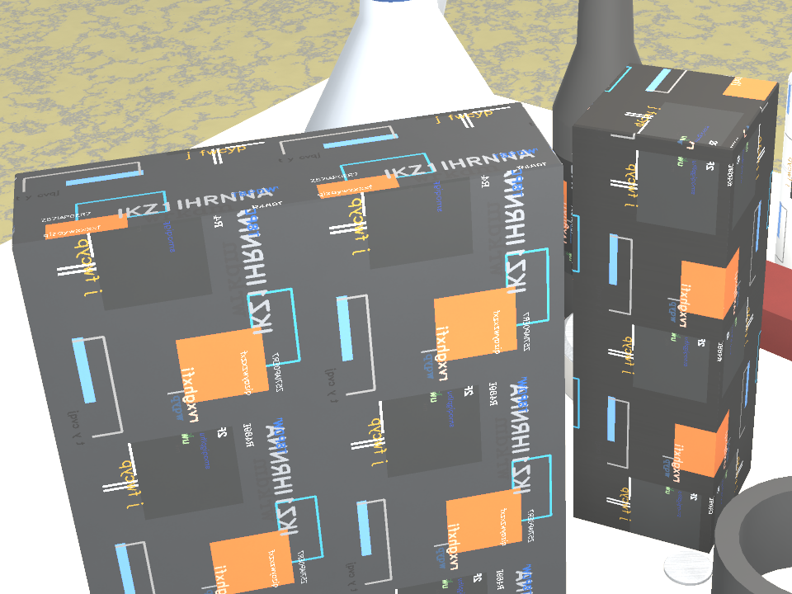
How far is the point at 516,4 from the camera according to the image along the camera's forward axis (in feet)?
10.471

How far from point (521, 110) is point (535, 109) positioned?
25.35 inches

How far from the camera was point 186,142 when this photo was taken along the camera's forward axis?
2.715 metres

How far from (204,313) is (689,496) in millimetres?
306

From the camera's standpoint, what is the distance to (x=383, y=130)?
0.555 meters

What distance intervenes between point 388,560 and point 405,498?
0.031 meters

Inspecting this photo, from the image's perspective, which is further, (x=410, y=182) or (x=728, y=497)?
(x=728, y=497)

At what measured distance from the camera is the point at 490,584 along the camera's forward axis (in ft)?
2.022

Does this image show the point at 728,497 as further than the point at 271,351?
Yes

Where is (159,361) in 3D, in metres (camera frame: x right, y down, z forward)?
(-0.083, 0.023, 0.532)

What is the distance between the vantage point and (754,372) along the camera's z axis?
75.7cm

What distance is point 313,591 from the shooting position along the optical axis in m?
0.600

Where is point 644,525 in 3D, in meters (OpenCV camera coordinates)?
(0.124, 0.114, 0.754)

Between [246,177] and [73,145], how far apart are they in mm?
2279

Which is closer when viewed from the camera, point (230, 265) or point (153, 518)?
point (230, 265)

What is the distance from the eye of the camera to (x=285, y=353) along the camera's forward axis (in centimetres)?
54.0

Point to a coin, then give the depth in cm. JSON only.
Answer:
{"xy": [688, 568], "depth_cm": 73.3}

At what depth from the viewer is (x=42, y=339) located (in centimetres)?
51.8
